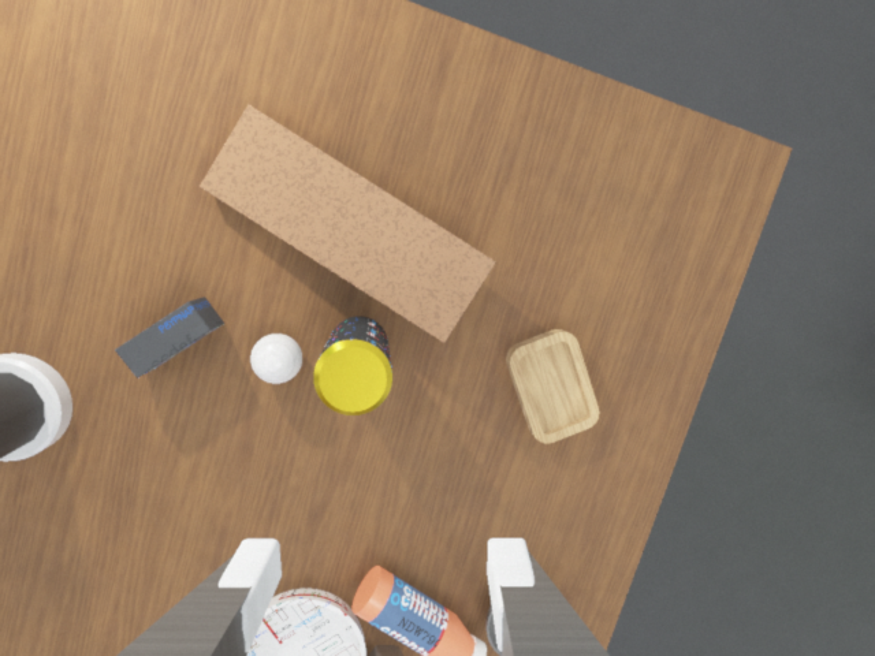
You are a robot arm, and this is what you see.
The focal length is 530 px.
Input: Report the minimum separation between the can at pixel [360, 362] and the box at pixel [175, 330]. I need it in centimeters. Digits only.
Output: 9.3
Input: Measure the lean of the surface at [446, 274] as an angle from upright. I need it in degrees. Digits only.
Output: 80
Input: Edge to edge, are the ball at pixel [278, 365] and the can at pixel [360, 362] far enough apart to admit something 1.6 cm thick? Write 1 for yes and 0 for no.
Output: 1
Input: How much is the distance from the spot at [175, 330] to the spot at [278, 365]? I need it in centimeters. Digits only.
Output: 8.5
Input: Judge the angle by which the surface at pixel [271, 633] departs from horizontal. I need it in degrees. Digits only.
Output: 0
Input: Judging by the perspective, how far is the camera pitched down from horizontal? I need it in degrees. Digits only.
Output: 79
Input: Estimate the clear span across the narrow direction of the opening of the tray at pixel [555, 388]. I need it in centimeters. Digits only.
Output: 4.9
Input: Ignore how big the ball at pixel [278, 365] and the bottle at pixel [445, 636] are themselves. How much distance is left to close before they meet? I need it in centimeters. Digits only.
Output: 20.1
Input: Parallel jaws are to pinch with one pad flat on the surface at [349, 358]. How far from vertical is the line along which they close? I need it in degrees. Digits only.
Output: 0
